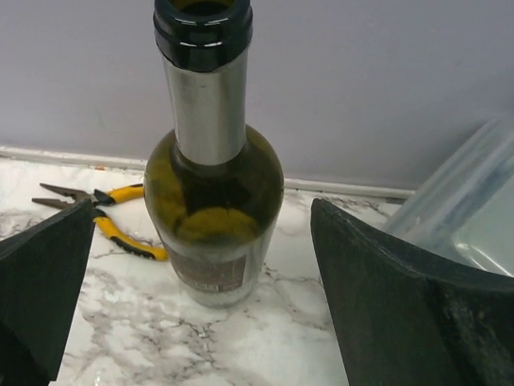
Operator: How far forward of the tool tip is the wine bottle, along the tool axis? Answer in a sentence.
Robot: Measured along the approach axis, the fingertips are short of the wine bottle by 1.6 centimetres.
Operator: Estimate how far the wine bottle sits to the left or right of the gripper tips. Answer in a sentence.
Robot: The horizontal offset in the image from the tool tip to the wine bottle is 0.5 centimetres to the right.
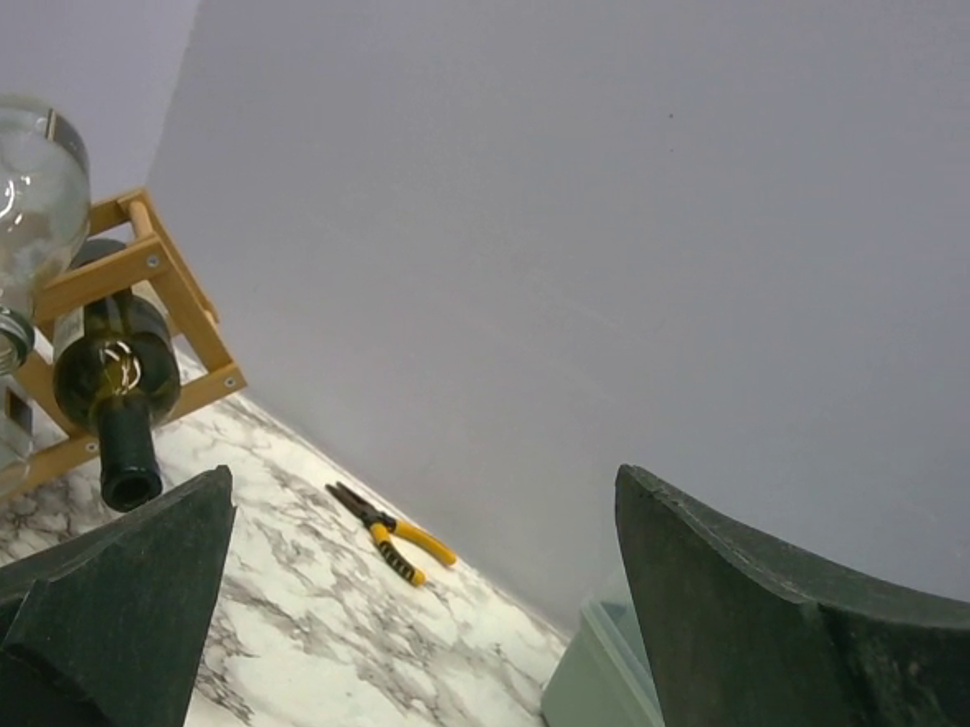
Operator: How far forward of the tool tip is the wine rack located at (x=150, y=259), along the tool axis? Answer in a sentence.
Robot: Measured along the approach axis, the fingertips are short of the wine rack by 24.8 centimetres.
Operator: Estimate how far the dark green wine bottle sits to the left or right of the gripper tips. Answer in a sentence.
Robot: The horizontal offset in the image from the tool tip to the dark green wine bottle is 19.1 centimetres to the left.
